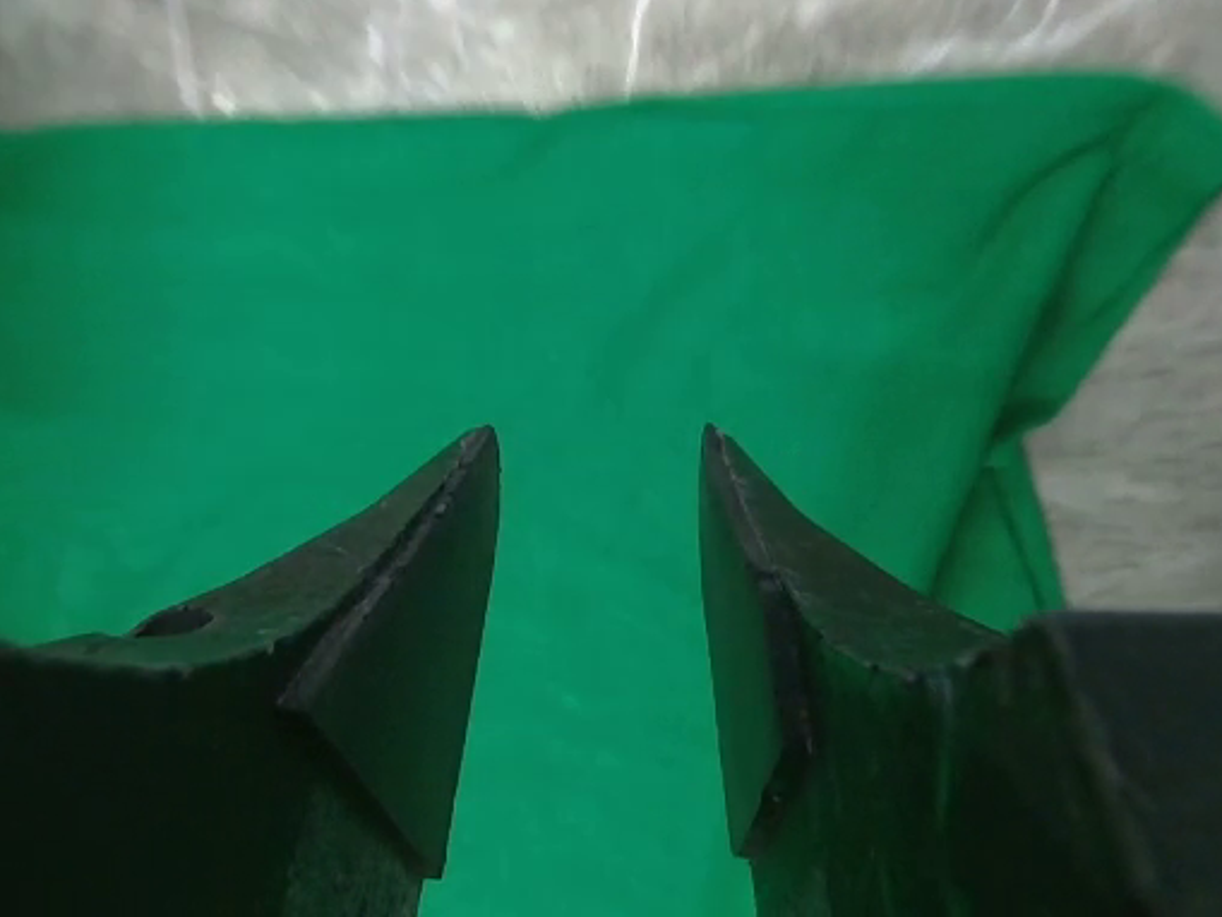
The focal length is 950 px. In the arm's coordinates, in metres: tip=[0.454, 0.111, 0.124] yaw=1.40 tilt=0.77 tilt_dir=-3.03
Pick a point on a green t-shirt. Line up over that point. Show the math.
Green t-shirt: at (142, 351)
Going straight down, the gripper lands at: (719, 352)
Gap right in the image ~ -0.185 m
Gap up in the image ~ -0.008 m
Image right, in the arm's axes = (cos(yaw), sin(yaw)) = (cos(1.40), sin(1.40)) = (0.170, 0.985)
Image up, in the arm's axes = (-sin(yaw), cos(yaw)) = (-0.985, 0.170)
Move = gap right * image right + gap up * image up = -0.185 * (0.170, 0.985) + (-0.008) * (-0.985, 0.170) = (-0.024, -0.184) m
Target = tip + move = (0.454, 0.111) + (-0.024, -0.184) = (0.430, -0.073) m
Length of the move = sqrt((-0.024)**2 + (-0.184)**2) = 0.186 m
Already lined up (within 0.02 m)? 0.186 >= 0.02, so no
